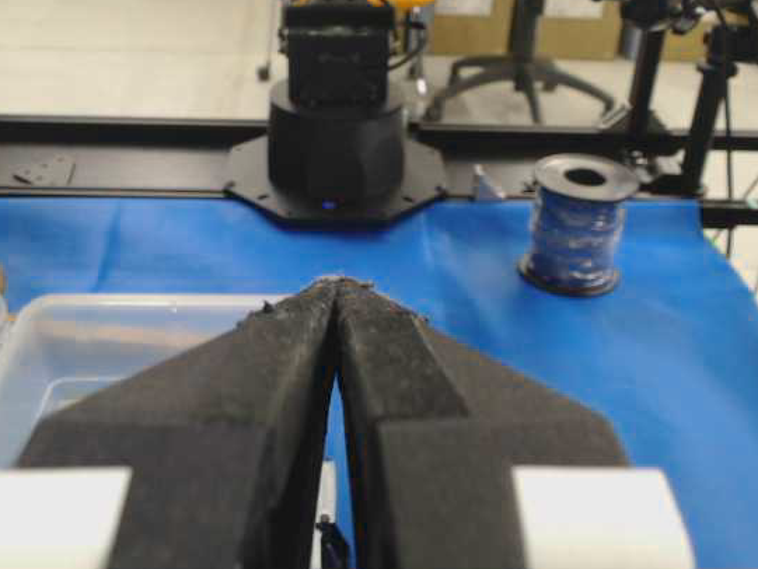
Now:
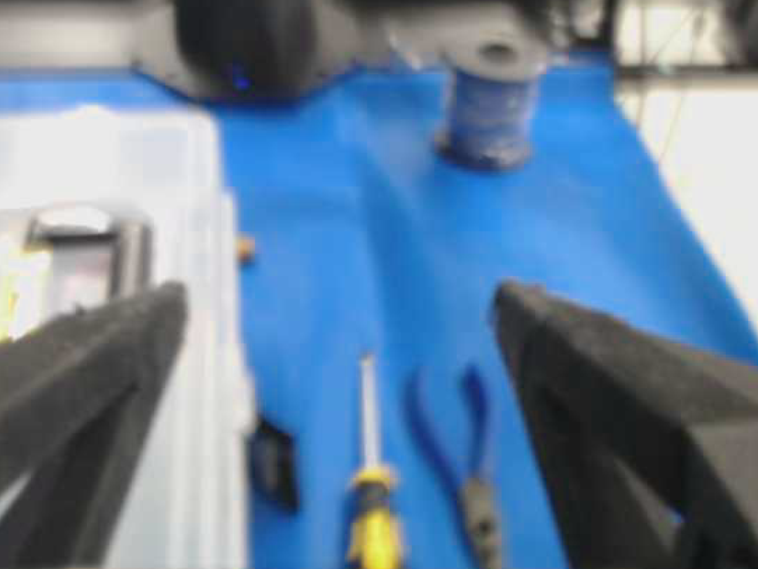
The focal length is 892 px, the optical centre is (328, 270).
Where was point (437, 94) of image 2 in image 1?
[523, 222]
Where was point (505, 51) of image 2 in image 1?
[592, 174]
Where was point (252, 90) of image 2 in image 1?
[339, 211]
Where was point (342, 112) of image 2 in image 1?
[427, 235]
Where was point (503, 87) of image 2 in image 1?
[592, 206]
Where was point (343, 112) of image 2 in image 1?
[429, 235]
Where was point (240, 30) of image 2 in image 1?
[330, 154]
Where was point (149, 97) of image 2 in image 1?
[239, 217]
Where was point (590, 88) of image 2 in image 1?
[677, 222]
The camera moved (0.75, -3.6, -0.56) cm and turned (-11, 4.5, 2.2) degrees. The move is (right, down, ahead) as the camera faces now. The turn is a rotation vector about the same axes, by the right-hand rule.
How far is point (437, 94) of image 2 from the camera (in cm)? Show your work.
Match in image 1: (523, 222)
Lens distortion: small
Corrected for the turn = (523, 222) rotated by (11, -4.5, -2.2) degrees = (450, 42)
Shift in y = 42 - 94 = -52 px
Pixels from centre = 42 - 270 = -228 px
Depth = (focal length * move down - pixels from centre * move ahead) / shift = (892 * (-3.6) - (-228) * (-0.56)) / (-52) = (-3211.2 - 127.68) / (-52) = -3338.88 / (-52) = 64.2 cm
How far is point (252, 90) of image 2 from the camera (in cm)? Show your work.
Match in image 1: (339, 211)
Lens distortion: small
Corrected for the turn = (339, 211) rotated by (11, -4.5, -2.2) degrees = (262, 35)
Shift in y = 35 - 90 = -55 px
Pixels from centre = 35 - 270 = -235 px
Depth = (focal length * move down - pixels from centre * move ahead) / shift = (892 * (-3.6) - (-235) * (-0.56)) / (-55) = (-3211.2 - 131.6) / (-55) = -3342.8 / (-55) = 60.8 cm
